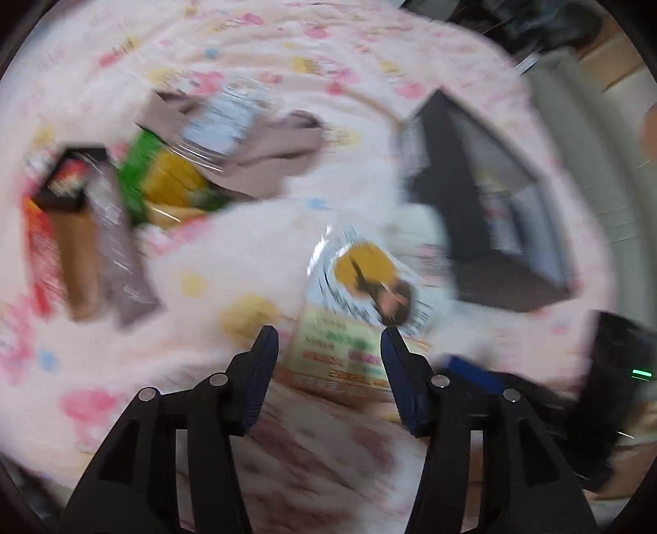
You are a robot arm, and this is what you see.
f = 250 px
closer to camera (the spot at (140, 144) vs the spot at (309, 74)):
The spot at (140, 144)
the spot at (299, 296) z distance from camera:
18.2 centimetres
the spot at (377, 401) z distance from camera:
18.6 centimetres
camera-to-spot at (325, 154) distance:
24.5 centimetres
